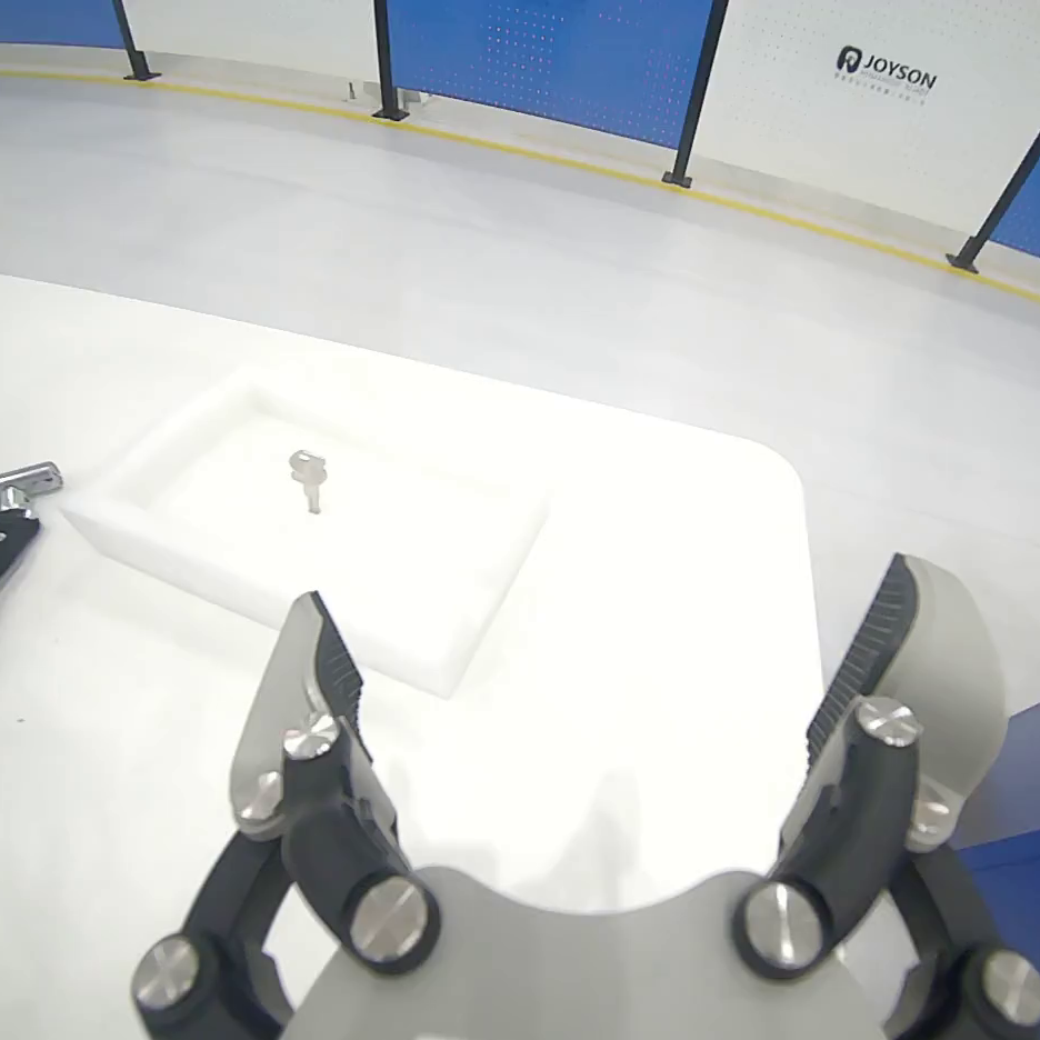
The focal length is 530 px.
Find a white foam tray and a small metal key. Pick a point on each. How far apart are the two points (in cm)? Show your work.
White foam tray: pixel (417, 543), depth ≈ 35.2 cm
Small metal key: pixel (309, 470), depth ≈ 34.5 cm
Offset across the image ≈ 8.5 cm
Depth offset = 35.2 - 34.5 = 0.7 cm
Straight-line distance = √(offset across the image² + depth offset²) = √(8.5² + 0.7²) = 8.5 cm
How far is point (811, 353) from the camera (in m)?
1.960
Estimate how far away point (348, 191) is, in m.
2.140
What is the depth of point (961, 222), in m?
2.515
